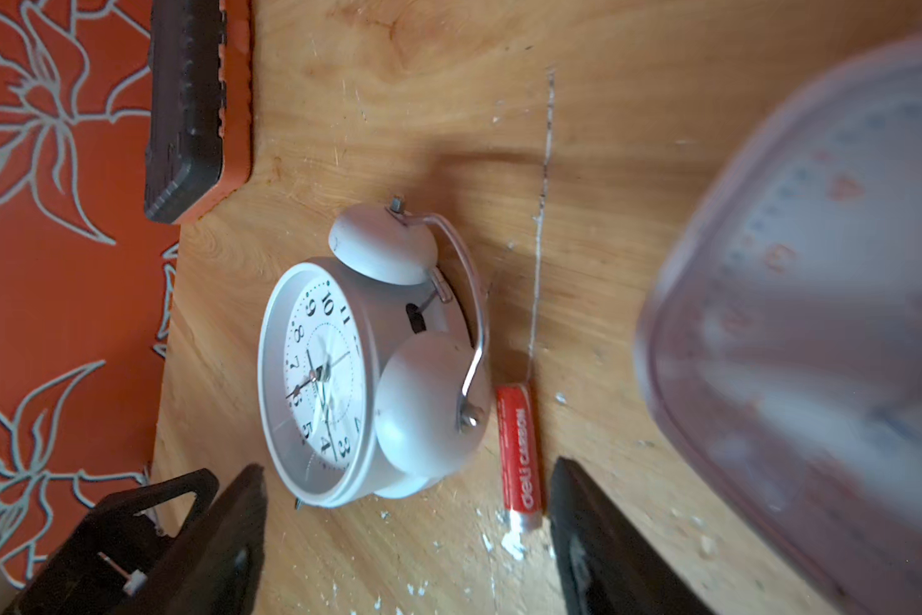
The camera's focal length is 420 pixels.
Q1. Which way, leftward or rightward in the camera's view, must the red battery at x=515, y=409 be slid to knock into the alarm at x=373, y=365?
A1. leftward

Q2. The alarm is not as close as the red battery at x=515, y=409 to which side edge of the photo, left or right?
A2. right

